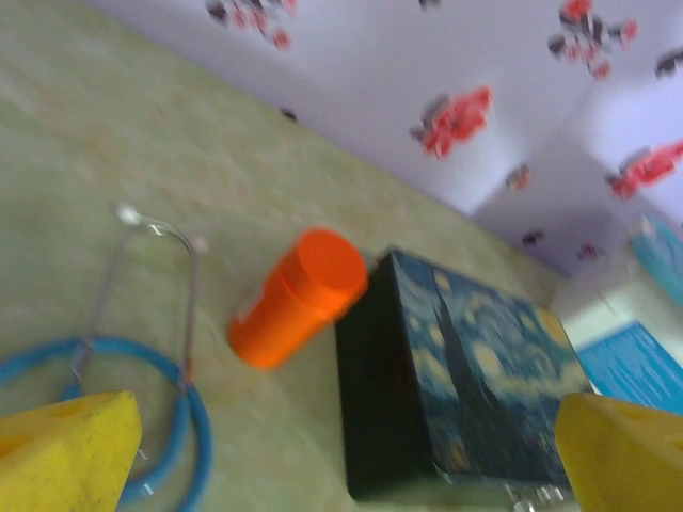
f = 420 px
Of two statements, 'the painted box located at (459, 370) is left of the centre' and 'the painted box located at (459, 370) is right of the centre', which is false, the first or the second?
Answer: the first
Turning the photo upside down by flipping it top to bottom, on which side would the painted box located at (459, 370) appear, left or right?
Answer: right
If the stethoscope located at (91, 344) and the orange cylinder located at (318, 280) got mixed up and traded places, where would the stethoscope located at (91, 344) sit relative to the orange cylinder located at (318, 280) afterward, right or left?
Answer: right
If the arm picks up objects in order from the right of the image to the left, which does it grab first, the orange cylinder located at (318, 280) or the stethoscope located at (91, 344)?
Answer: the orange cylinder
